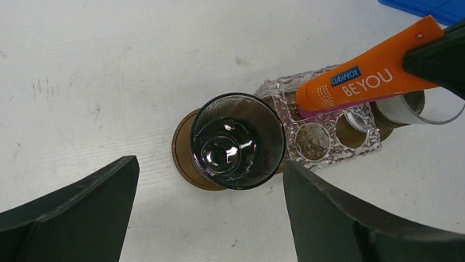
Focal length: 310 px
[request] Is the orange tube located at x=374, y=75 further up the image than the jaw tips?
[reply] yes
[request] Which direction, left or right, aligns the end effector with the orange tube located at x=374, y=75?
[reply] right
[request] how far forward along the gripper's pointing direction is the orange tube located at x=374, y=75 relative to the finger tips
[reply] approximately 7.9 centimeters
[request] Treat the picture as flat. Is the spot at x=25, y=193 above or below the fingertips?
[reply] below
